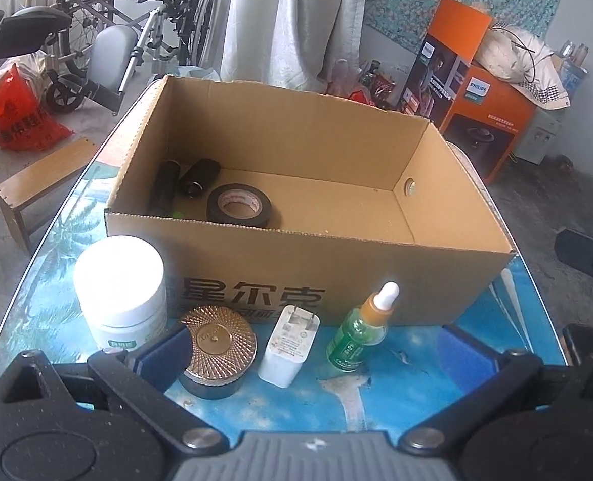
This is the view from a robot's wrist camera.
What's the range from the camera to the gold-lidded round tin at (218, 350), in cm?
25 centimeters
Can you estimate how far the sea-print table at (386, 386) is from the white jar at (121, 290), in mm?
233 millimeters
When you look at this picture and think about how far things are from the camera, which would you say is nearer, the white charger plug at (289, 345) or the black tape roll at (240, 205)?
the white charger plug
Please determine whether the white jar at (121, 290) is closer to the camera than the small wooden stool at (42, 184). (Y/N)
Y
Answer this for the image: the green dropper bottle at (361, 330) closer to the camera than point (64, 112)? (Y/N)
Y
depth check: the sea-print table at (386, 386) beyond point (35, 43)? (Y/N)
N
